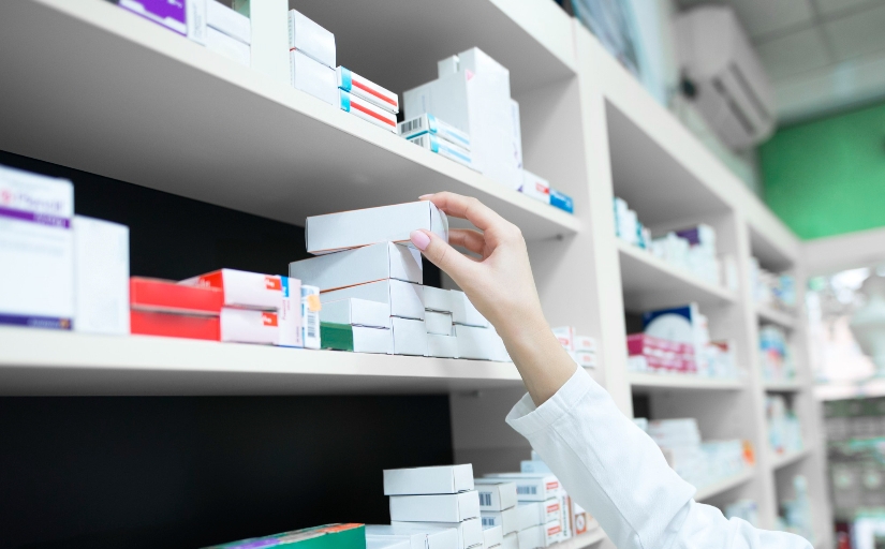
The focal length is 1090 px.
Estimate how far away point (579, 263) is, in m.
1.362
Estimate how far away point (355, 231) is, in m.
1.018
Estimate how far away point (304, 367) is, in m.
0.883
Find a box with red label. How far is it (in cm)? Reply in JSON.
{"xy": [242, 288], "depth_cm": 84.4}
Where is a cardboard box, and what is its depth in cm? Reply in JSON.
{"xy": [359, 266], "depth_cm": 101.0}
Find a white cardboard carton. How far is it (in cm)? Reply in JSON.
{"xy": [372, 226], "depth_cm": 101.4}
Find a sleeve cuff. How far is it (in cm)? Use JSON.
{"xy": [550, 407], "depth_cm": 100.6}
